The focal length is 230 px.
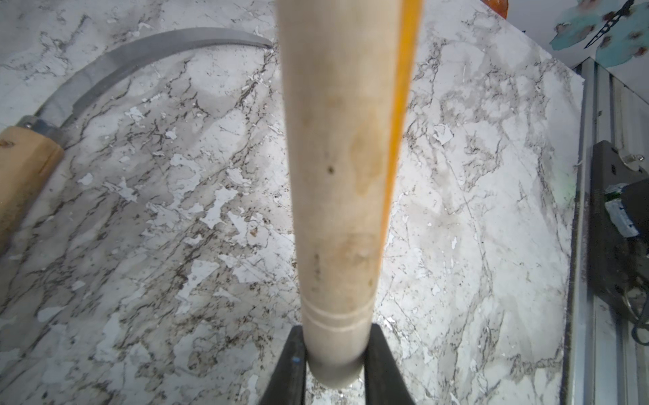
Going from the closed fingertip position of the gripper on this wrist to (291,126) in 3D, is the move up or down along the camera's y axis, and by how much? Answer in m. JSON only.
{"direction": "up", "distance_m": 0.064}

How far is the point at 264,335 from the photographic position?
0.123 meters

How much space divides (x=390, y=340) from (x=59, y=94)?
245mm

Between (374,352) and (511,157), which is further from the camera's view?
(511,157)

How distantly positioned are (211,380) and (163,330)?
0.033 m

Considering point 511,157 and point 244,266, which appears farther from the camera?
point 511,157

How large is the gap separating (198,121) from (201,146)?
19 millimetres

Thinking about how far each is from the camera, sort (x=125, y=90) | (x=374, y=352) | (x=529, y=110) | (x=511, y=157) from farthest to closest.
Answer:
(x=529, y=110) → (x=511, y=157) → (x=125, y=90) → (x=374, y=352)

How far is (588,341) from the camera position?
0.175m

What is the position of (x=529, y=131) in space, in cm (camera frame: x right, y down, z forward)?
(22.6, -7.9, 25.6)

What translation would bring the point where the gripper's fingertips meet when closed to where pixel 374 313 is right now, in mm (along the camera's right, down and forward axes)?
(29, 12, 47)

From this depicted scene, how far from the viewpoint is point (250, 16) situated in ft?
0.670

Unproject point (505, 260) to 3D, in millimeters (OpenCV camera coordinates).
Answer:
(142, 41, 183)

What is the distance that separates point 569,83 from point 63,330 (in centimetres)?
55.9

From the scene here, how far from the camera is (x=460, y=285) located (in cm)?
16.4

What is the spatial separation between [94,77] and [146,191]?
0.086 meters

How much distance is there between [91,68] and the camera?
149mm

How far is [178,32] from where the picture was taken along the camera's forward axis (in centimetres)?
17.6

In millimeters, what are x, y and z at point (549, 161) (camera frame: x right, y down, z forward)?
(239, -45, 246)

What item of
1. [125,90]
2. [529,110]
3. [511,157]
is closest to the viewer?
[125,90]

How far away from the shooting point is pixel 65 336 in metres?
0.103

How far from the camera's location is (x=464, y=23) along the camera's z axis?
30.4 cm

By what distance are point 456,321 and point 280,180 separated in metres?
0.149

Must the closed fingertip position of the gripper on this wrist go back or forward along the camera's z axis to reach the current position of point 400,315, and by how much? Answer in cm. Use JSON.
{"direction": "forward", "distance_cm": 5.0}

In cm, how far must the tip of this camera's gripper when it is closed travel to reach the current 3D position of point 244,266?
6.3

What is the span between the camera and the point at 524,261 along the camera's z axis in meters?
0.188

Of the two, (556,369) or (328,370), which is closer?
(328,370)
